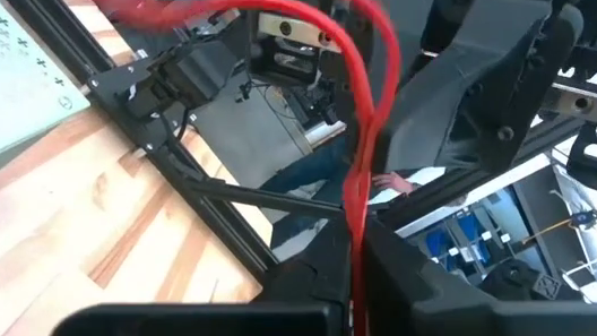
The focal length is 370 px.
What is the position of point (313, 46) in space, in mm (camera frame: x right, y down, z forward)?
(7, -57, 172)

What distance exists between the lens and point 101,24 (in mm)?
633

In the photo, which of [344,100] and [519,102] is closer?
[519,102]

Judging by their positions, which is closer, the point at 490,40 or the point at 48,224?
the point at 490,40

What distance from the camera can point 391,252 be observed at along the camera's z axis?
0.076 metres

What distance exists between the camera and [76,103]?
276 millimetres

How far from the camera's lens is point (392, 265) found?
7.1 cm

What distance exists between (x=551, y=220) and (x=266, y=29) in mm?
4734

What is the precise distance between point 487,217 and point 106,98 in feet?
15.041

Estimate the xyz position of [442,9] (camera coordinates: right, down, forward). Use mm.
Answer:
(58, -64, 142)

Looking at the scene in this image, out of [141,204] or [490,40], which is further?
[141,204]

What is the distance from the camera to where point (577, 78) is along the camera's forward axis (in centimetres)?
12.9

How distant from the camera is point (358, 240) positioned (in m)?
0.087

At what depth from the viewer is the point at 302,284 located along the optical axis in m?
0.064

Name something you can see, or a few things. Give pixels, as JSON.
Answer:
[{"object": "red band", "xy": [366, 117]}]

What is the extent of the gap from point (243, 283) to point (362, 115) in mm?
568

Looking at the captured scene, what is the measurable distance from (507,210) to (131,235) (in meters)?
4.599

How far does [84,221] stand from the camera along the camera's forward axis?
1.325 ft
